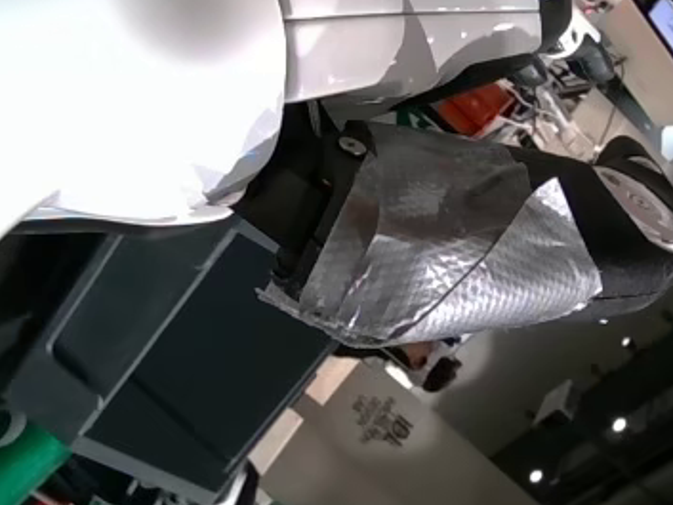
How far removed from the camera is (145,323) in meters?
0.284

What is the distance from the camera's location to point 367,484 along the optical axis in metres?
6.488

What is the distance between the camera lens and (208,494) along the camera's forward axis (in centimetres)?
32.7

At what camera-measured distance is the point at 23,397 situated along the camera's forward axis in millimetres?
308

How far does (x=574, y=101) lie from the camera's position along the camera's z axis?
196.8 centimetres

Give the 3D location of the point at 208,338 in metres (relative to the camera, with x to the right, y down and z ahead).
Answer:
(-0.056, 0.039, 0.350)

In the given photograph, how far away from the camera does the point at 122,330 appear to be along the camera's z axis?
0.949 ft

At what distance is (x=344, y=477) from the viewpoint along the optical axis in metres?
6.593

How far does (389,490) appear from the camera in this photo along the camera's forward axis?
6519 mm

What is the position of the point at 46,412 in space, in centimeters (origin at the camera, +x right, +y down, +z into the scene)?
(-10.9, 6.2, 30.4)

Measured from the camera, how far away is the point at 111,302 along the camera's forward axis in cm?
29.0
